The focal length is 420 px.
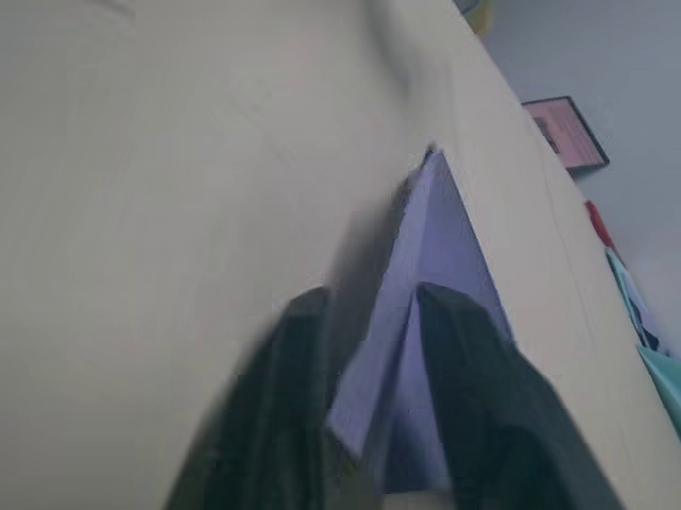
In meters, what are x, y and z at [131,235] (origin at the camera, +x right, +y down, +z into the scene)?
(-0.040, -0.004, 0.079)

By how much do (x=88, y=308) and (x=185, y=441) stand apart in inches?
1.11

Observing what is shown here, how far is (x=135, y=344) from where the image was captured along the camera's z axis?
2.88 inches

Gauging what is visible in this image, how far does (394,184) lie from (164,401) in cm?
12.8

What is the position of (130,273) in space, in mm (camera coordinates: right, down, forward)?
(-39, 3, 77)

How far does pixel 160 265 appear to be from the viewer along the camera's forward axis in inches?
3.19

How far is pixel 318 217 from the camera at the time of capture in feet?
0.406

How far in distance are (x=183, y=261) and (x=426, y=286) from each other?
0.170 ft

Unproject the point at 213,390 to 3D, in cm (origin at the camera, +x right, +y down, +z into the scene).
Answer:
(-2.4, 2.6, 7.9)

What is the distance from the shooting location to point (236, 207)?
10.1 centimetres

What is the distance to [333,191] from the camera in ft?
0.446

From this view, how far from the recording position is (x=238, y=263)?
94mm

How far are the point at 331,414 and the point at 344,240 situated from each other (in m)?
0.065

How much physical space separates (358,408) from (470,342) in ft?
0.080

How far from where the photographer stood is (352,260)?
125mm

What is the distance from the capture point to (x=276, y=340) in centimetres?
7.5

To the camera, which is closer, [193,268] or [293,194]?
[193,268]

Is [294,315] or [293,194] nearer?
[294,315]

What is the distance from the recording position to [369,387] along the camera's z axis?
8.3cm

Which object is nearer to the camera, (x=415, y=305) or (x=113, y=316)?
(x=113, y=316)
